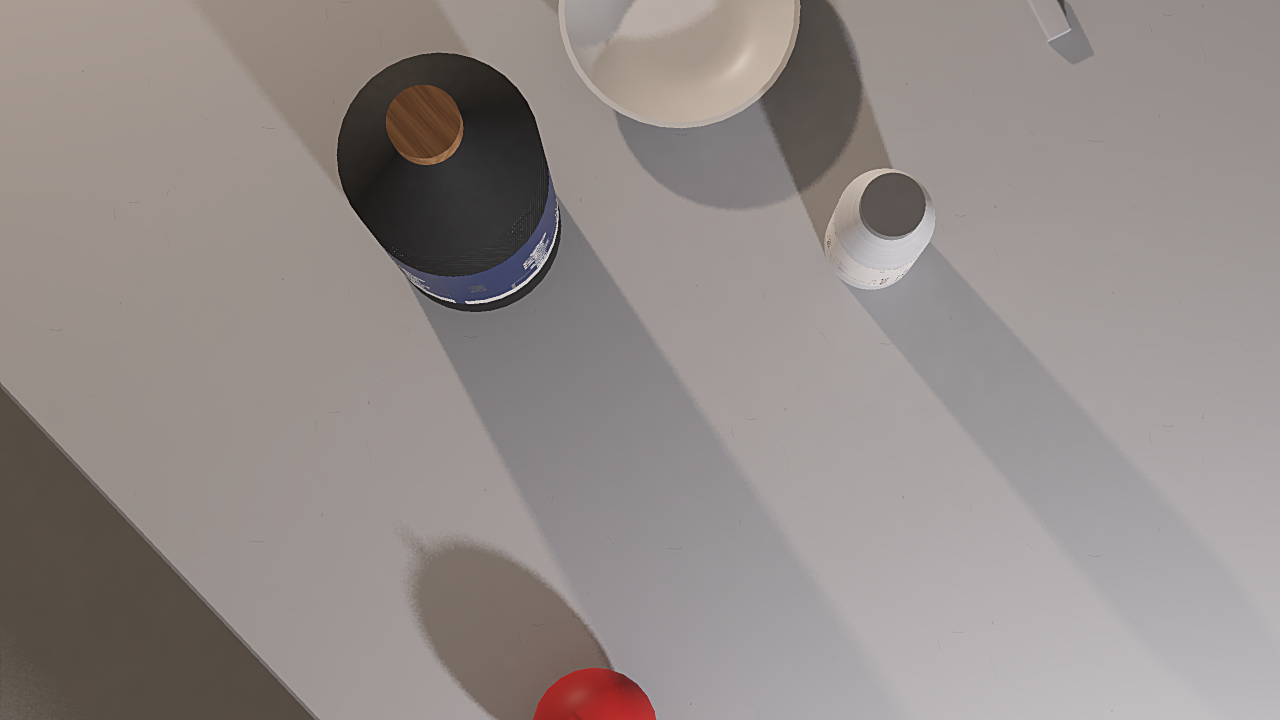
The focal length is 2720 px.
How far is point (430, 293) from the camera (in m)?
1.35
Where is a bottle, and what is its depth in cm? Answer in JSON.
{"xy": [452, 180], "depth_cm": 112.4}
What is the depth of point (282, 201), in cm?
140.3
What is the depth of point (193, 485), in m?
1.39
